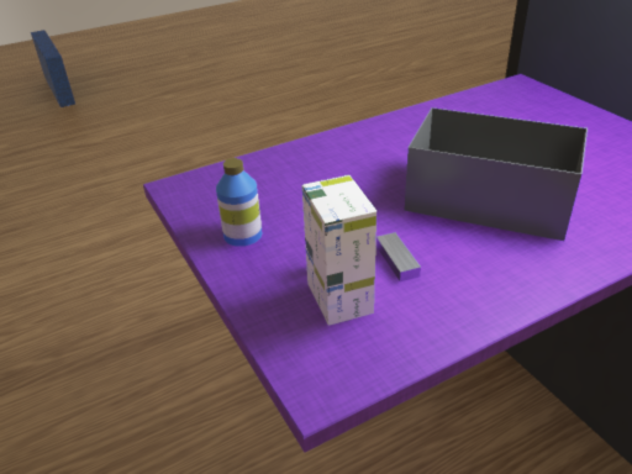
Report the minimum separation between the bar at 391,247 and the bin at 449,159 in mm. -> 90
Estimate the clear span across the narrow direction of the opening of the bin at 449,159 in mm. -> 151
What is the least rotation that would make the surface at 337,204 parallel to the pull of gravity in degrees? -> 90
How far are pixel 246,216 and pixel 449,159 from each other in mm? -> 330
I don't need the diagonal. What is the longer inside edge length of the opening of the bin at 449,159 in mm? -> 255
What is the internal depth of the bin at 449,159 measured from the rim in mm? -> 120
